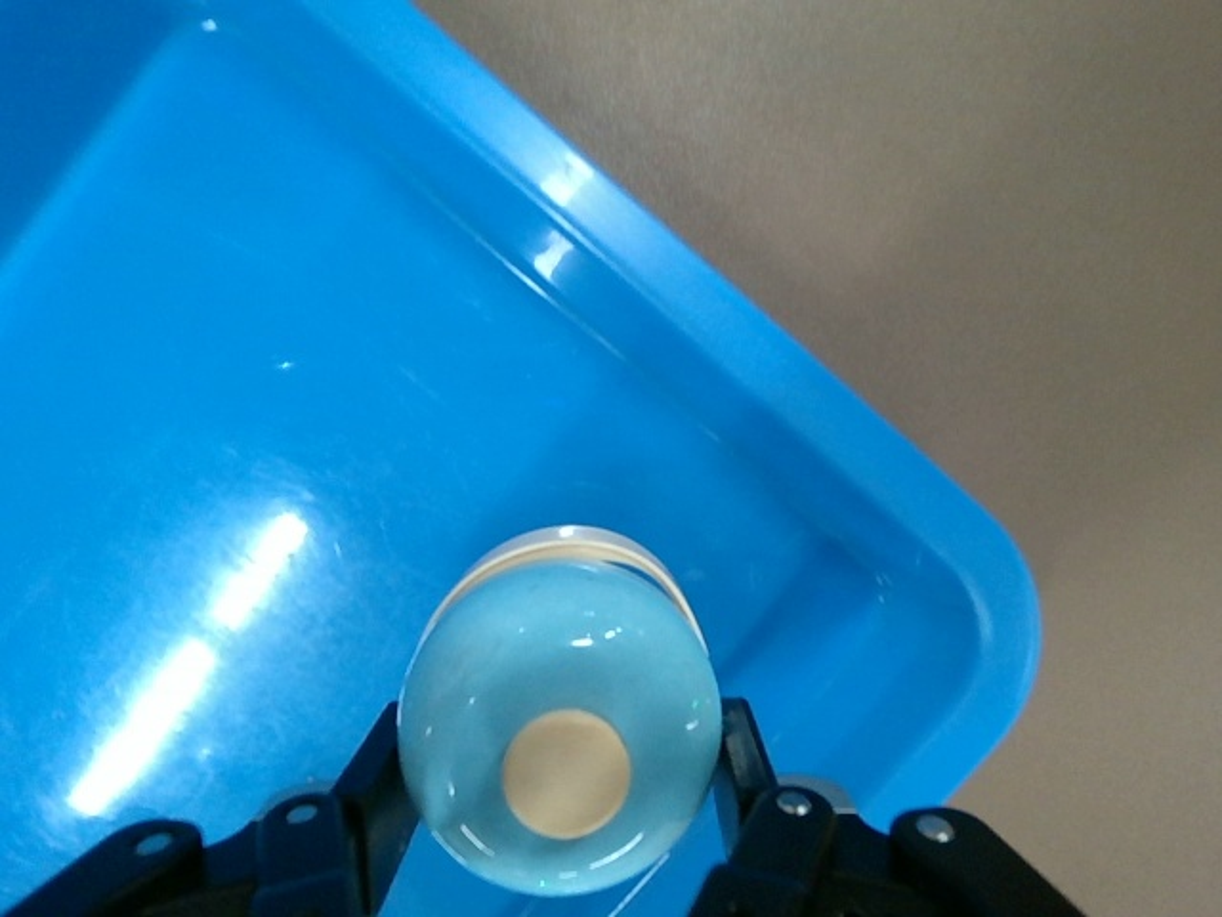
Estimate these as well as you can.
**How far into the scene is the light blue bell, counting from the camera? [mm]**
116 mm

**How far should the jaws open to grab the light blue bell? [mm]**
56 mm

